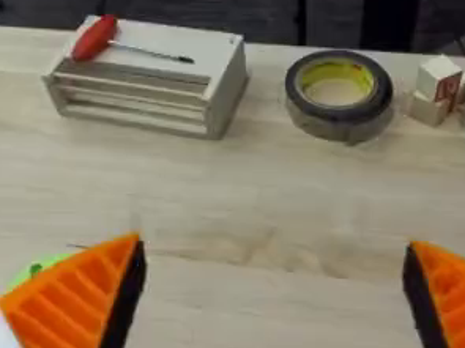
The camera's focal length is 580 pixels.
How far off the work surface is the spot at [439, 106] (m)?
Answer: 0.027 meters
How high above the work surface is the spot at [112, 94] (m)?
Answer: 0.027 meters
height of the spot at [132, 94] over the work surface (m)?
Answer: 0.032 meters
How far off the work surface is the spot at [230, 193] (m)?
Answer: 0.000 meters
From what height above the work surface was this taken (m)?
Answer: 0.418 meters
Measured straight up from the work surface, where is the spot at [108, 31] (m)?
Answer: 0.063 meters
